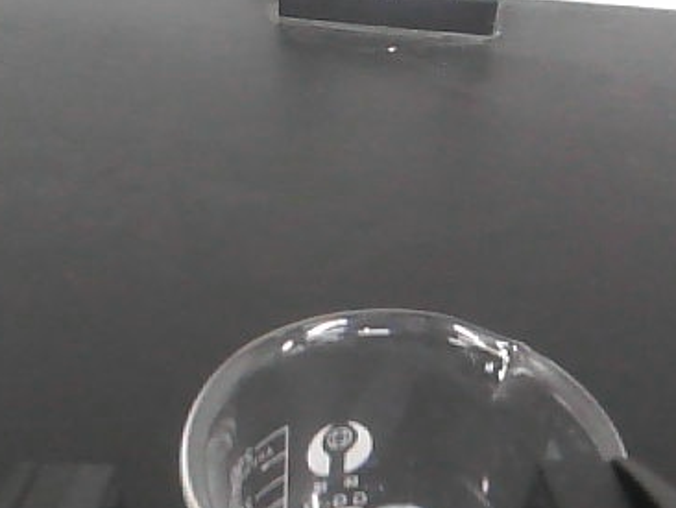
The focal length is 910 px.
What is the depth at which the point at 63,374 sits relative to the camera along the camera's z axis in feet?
1.024

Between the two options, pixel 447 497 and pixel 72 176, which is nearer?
pixel 447 497

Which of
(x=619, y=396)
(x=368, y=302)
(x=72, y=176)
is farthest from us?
(x=72, y=176)

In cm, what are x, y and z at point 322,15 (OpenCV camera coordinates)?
(-1.1, -16.3, 63.0)

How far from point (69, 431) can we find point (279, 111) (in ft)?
0.861

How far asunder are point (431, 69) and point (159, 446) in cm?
35.2

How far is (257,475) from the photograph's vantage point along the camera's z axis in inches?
7.25

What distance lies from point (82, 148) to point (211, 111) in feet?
0.257

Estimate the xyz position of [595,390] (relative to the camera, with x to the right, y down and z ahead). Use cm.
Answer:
(8.9, 4.8, 31.7)

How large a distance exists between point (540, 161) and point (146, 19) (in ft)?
0.981

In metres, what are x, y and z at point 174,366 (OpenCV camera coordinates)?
(-0.057, 0.040, 0.319)

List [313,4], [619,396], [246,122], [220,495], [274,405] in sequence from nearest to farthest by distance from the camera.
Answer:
[220,495] → [274,405] → [619,396] → [246,122] → [313,4]

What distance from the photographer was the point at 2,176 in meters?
0.430

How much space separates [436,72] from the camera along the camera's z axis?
56.6 cm

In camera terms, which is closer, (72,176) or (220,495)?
(220,495)

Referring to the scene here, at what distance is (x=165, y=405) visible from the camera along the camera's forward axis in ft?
0.987

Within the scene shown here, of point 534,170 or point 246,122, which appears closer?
point 534,170

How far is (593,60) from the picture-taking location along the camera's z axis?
1.950 feet

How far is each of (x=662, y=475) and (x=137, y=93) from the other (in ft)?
1.170

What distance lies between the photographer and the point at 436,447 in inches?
7.70

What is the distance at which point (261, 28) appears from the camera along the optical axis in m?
0.617

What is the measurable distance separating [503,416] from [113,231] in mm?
248

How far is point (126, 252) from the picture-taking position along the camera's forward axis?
38.0 cm
